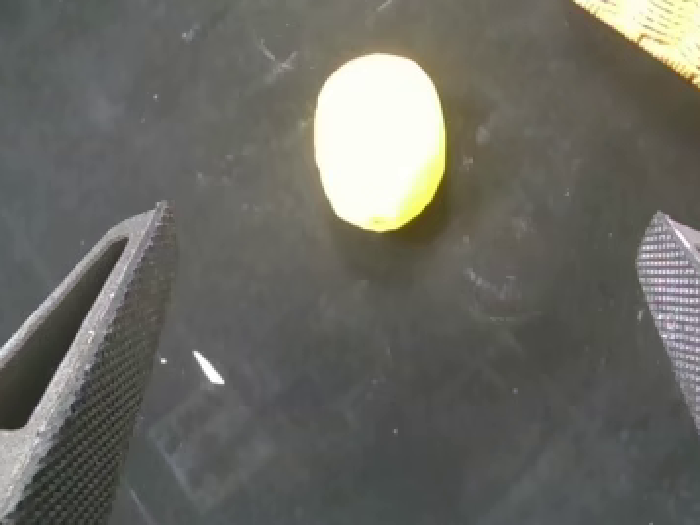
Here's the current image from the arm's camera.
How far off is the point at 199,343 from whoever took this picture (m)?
0.318 m
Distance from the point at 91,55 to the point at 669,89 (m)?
0.325 m
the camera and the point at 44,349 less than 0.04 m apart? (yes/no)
no
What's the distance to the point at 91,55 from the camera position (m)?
0.386 m
